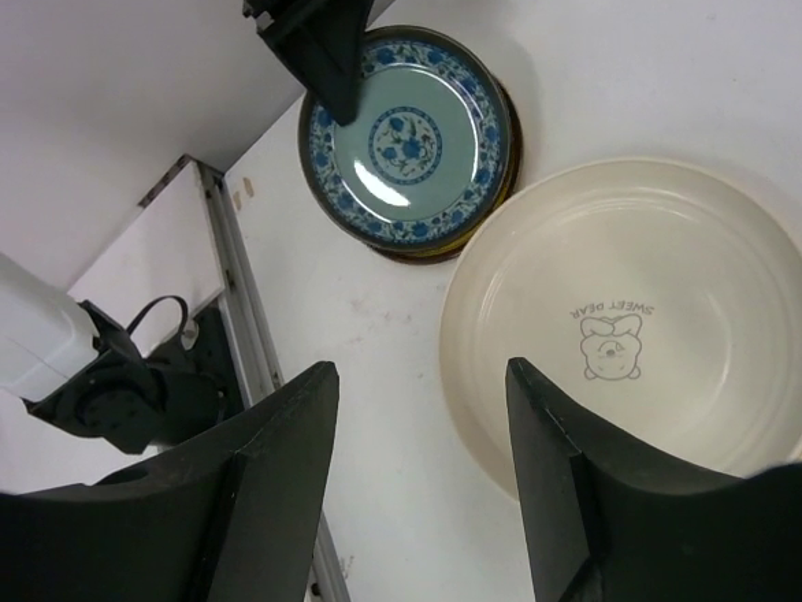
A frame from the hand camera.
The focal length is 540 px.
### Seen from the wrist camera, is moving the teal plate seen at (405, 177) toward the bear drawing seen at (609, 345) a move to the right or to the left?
right

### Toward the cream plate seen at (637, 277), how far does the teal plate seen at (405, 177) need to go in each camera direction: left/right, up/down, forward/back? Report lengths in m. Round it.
0.13 metres to the right, 0.07 metres down and 0.08 metres back

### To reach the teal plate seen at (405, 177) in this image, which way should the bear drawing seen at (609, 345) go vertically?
up

